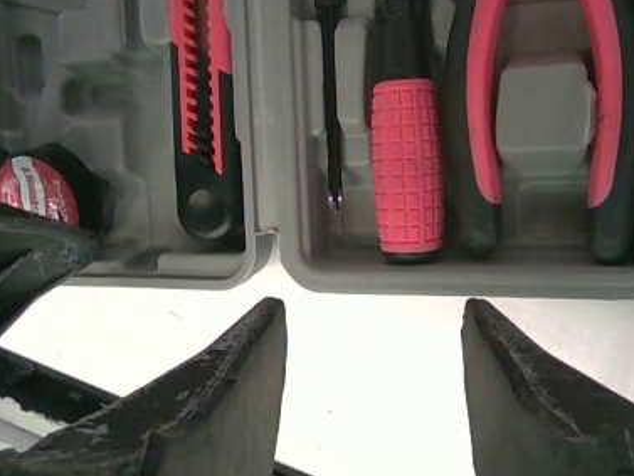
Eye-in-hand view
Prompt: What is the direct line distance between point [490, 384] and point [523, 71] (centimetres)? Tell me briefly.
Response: That's roughly 11.2cm.

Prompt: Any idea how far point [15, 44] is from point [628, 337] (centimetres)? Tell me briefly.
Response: Somewhere around 25.4cm.

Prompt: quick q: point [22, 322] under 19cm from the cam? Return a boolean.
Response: False

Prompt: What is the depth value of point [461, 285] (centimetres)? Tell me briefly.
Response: It's 19.7cm away.

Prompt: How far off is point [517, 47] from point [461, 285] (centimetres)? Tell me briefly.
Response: About 7.5cm, straight-line.

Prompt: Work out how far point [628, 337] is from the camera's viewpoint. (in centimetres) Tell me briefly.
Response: I'd estimate 20.2cm.

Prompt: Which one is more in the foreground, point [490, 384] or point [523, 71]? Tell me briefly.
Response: Point [490, 384] is closest.

